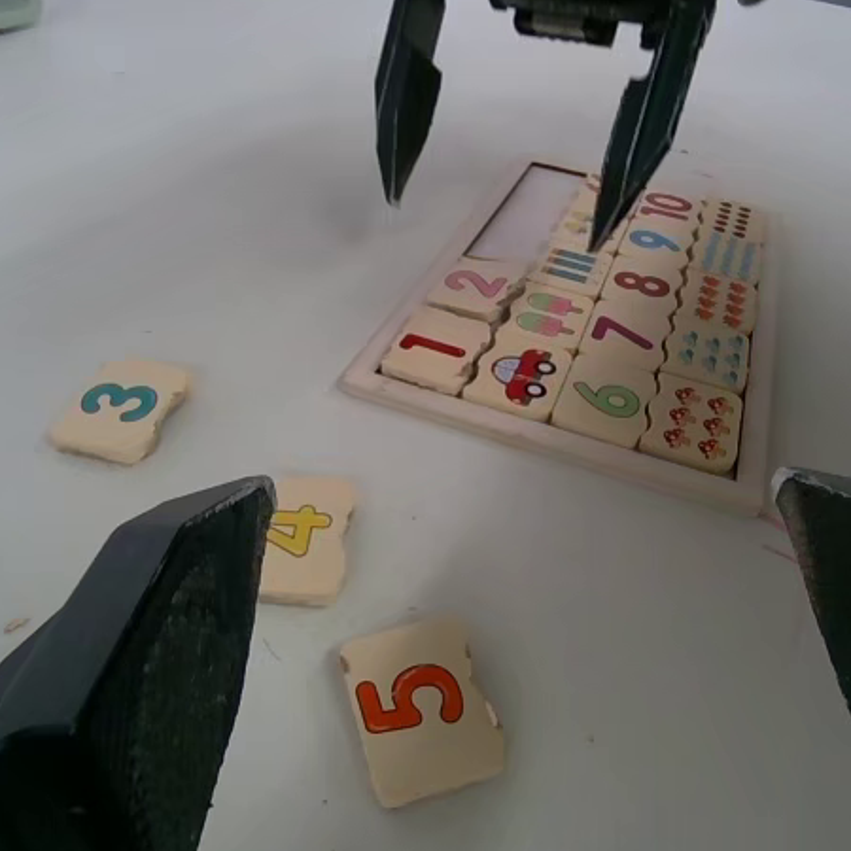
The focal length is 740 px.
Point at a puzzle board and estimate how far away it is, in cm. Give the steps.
Location: (539, 345)
Edge pixels: (433, 263), (772, 364)
Apparent span = √((772 - 433)² + (364 - 263)²) = 354 px
Actual span ≈ 13.0 cm
Distance = focal length · actual span / apparent span = 740 · 13.0 / 354 = 27.2 cm
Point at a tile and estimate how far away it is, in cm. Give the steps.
Location: (430, 732)
Edge pixels: (402, 628), (446, 791)
Apparent span = √((446 - 402)² + (791 - 628)²) = 169 px
Actual span ≈ 3.5 cm
Distance = focal length · actual span / apparent span = 740 · 3.5 / 169 = 15.3 cm
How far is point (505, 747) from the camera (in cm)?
15.4
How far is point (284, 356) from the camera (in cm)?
24.3
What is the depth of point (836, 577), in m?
0.09
